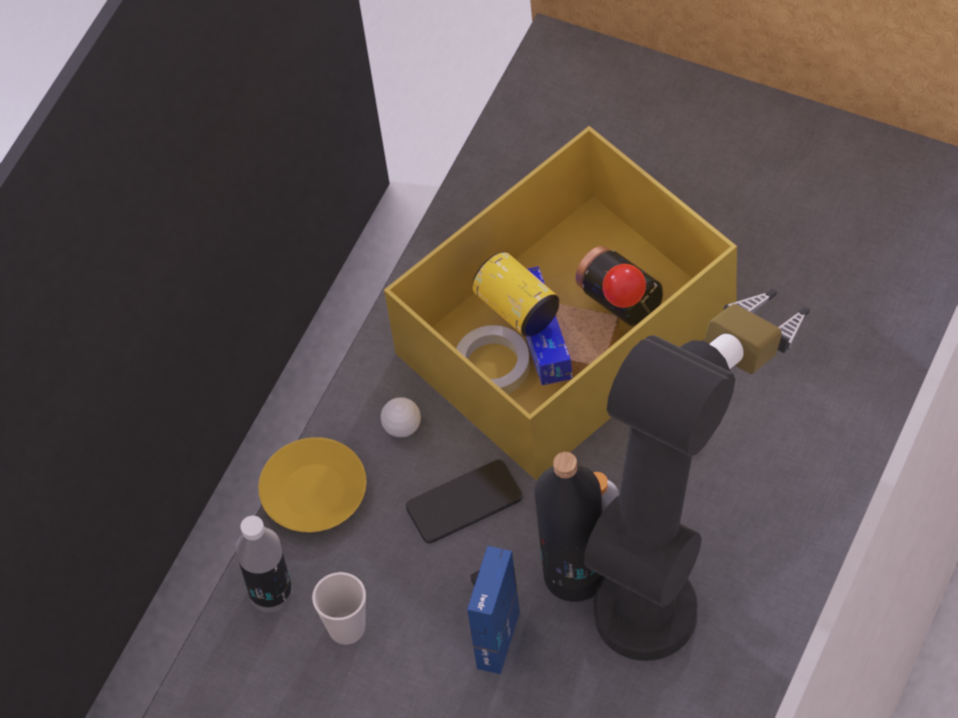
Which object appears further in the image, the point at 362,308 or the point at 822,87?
the point at 362,308

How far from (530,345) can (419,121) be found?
1228mm

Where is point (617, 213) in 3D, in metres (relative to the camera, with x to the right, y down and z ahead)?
(0.206, -0.217, 4.301)

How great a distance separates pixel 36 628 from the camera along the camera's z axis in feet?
14.338

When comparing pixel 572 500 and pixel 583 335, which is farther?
pixel 583 335

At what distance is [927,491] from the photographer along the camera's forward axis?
4040 millimetres

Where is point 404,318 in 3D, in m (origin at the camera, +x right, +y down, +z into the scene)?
(-0.105, -0.057, 4.079)

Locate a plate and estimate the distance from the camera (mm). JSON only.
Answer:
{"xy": [312, 484], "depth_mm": 4101}

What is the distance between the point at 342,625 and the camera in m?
3.899

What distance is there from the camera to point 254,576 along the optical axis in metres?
3.914

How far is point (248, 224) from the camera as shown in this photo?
4628 mm

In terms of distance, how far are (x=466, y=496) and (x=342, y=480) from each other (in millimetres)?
181

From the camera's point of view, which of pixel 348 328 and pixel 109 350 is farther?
pixel 348 328

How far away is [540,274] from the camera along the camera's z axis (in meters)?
4.197

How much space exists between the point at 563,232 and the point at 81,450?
788mm

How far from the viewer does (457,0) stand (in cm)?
540.7

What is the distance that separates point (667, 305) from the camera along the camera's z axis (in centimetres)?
402.2

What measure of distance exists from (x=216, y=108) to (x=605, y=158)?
60.3cm

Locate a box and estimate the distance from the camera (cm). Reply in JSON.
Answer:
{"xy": [493, 609], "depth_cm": 378.1}
